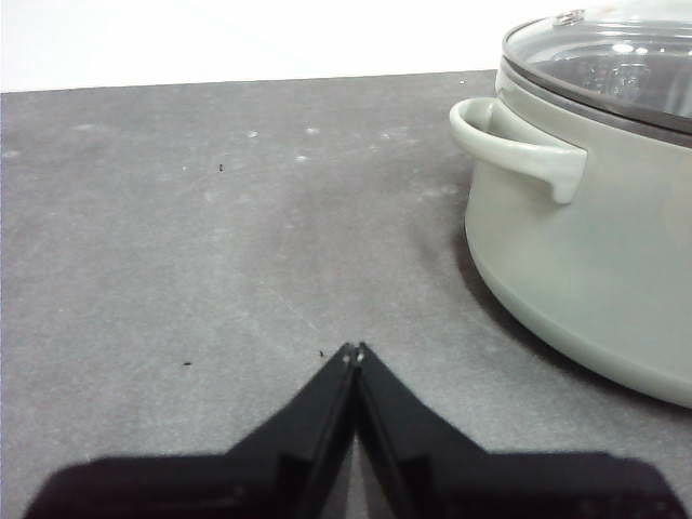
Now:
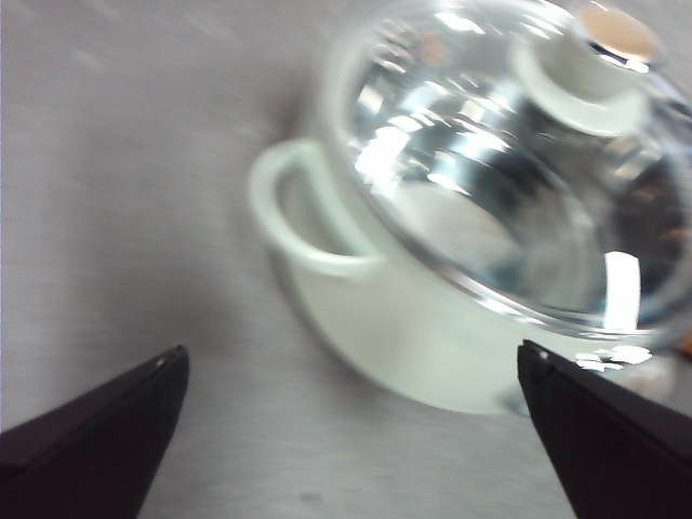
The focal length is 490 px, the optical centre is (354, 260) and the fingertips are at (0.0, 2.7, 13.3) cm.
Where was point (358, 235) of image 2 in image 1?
[557, 142]
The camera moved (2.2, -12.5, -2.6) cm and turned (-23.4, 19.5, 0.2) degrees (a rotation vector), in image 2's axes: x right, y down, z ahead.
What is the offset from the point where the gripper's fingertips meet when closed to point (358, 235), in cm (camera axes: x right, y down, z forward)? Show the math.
In image 1: (557, 142)
Lens distortion: small
Without the rotation = (557, 142) rotated by (23.4, -19.5, -0.2) degrees = (398, -87)
Disparity in y = -87 - 235 = -322 px
Pixels from centre = -87 - 260 = -347 px
Depth = (focal length * move down - pixels from centre * move ahead) / disparity = (490 * (-12.5) - (-347) * (-2.6)) / (-322) = (-6125 - 902.2) / (-322) = -7027.2 / (-322) = 21.8 cm
Right of the camera = (x - centre x) * depth / focal length = (358 - 354) * 21.8 / 490 = 0.2 cm
Down from the camera = (y - centre y) * depth / focal length = (235 - 260) * 21.8 / 490 = -1.1 cm
Offset = (right, down, depth) - fingertips = (0.2, -1.1, 21.8) - (0.0, 2.7, 13.3) = (0.2, -3.8, 8.5) cm
If I closed now, would that point be between the fingertips? no
